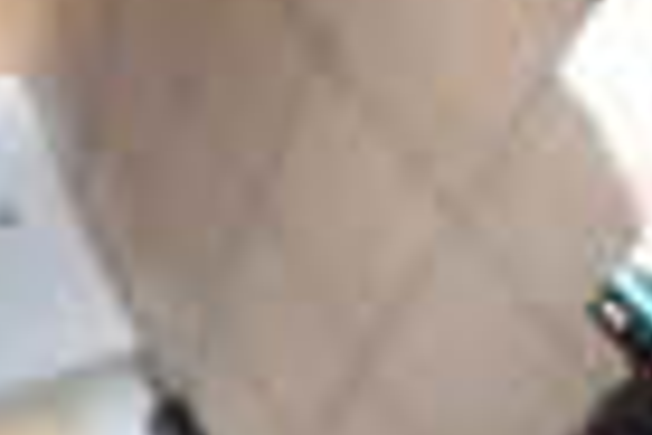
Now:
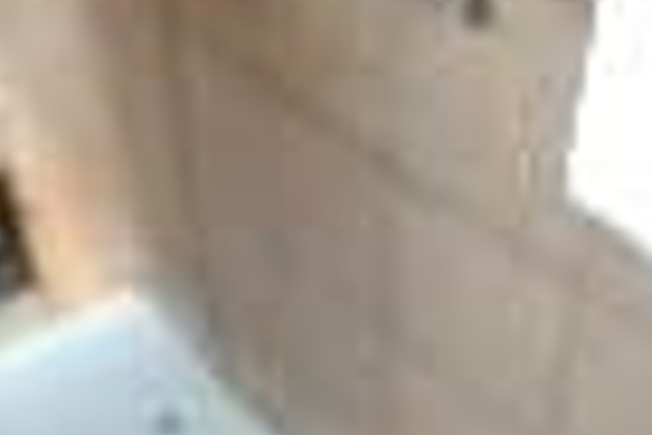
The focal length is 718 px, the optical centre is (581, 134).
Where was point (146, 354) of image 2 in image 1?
[5, 142]
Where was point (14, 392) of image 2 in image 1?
out of view
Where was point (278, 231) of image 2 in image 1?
[189, 71]
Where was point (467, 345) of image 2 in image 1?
[329, 237]
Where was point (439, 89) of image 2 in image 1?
out of view
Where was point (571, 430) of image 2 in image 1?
[395, 347]
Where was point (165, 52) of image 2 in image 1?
out of view
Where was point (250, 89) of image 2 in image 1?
out of view
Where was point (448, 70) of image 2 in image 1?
out of view
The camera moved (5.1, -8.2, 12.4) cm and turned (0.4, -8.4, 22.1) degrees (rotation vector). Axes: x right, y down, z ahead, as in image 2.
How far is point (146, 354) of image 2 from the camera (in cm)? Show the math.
In image 1: (5, 142)
Lens distortion: too large to triangulate
Depth ≈ 356.6 cm
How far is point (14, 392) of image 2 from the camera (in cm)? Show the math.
In image 1: out of view, so can't triangulate
Depth ≈ 316.7 cm
